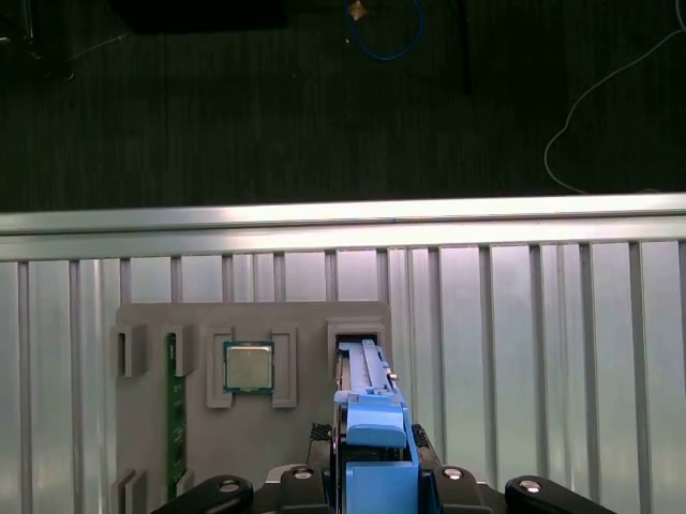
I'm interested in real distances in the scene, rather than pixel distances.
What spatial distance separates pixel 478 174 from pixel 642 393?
0.91 meters

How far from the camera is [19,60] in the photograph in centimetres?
113.0

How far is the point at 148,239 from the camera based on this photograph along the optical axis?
324mm

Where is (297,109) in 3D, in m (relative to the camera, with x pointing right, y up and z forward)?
(-0.124, 0.411, 1.142)

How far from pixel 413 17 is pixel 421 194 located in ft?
1.61

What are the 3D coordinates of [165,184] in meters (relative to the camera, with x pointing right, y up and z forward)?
(-0.476, 0.207, 1.132)

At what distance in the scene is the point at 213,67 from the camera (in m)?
1.14

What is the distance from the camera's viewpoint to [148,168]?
113.2cm

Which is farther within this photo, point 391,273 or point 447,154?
point 447,154

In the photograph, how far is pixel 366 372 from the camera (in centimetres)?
19.5

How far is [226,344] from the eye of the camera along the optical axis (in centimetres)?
30.7

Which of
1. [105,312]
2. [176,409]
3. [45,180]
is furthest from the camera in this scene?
[45,180]

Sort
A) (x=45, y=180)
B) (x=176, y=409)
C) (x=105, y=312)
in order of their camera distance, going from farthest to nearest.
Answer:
(x=45, y=180) > (x=105, y=312) > (x=176, y=409)

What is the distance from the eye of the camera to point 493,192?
1.16 meters

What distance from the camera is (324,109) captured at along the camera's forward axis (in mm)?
1144

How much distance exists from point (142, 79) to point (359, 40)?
60.0 cm

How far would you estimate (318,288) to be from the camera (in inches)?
12.79

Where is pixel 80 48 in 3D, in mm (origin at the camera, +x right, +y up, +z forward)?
(-710, 577, 1133)

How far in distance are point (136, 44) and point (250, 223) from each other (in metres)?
1.10

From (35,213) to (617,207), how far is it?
45.1cm

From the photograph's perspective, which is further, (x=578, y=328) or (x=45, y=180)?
(x=45, y=180)

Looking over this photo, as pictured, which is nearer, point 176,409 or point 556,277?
point 176,409

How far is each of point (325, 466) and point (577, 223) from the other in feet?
0.98
